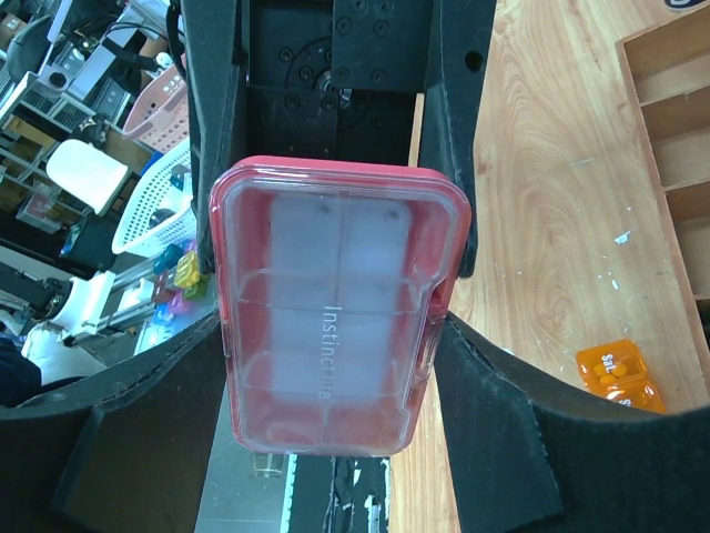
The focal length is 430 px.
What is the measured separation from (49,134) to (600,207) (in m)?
4.840

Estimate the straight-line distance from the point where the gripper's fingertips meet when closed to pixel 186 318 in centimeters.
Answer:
66.2

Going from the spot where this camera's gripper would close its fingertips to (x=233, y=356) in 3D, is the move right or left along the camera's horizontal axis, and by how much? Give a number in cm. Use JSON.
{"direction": "left", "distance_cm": 2.9}

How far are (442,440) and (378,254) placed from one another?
0.306m

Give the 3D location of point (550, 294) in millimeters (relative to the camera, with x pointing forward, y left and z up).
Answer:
(369, -171, -27)

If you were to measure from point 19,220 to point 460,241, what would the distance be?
5.036 metres

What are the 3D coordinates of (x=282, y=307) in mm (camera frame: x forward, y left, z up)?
(122, 20, -12)

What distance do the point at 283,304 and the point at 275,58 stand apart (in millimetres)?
109

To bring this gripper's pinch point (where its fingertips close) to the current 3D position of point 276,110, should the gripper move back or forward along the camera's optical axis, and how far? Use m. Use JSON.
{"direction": "forward", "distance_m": 0.026}

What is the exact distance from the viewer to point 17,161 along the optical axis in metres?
4.014

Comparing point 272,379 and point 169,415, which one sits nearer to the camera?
point 169,415

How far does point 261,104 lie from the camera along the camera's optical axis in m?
0.174

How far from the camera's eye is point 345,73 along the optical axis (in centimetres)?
17.0

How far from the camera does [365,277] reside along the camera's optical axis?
4.69 inches

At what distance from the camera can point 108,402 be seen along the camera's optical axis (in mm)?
74

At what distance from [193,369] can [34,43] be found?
2.170 feet

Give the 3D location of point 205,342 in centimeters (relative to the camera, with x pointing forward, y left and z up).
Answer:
(11.9, 4.0, -2.2)

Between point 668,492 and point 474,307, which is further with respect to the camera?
point 474,307

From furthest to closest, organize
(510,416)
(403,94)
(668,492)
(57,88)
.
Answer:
(57,88)
(403,94)
(510,416)
(668,492)

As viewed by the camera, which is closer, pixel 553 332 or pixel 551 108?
pixel 553 332

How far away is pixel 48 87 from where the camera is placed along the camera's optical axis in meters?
0.730

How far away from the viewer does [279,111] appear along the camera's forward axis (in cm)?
17.5

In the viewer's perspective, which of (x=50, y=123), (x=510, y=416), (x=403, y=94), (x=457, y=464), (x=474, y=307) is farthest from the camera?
(x=50, y=123)

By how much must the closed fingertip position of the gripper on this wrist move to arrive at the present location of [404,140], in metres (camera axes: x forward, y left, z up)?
(0.038, -0.029, 0.073)

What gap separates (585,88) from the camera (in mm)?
443

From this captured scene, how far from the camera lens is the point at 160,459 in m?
0.092
